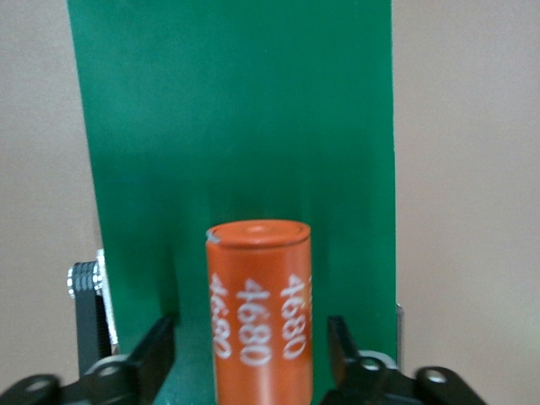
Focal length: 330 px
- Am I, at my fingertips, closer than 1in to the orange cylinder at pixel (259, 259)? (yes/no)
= No.
